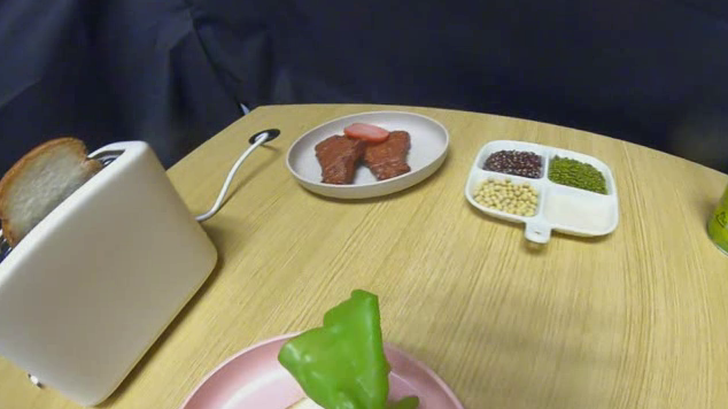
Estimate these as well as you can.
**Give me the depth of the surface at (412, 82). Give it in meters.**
That's 0.744 m.

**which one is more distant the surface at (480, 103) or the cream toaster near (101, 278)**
The surface at (480, 103) is the more distant one.

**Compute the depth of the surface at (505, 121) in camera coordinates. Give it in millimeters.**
546 mm, roughly.

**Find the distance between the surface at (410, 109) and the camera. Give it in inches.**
Around 24.8 in.

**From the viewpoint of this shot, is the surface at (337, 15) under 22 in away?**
no

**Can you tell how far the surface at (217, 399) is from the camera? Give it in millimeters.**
Maybe 211 mm.

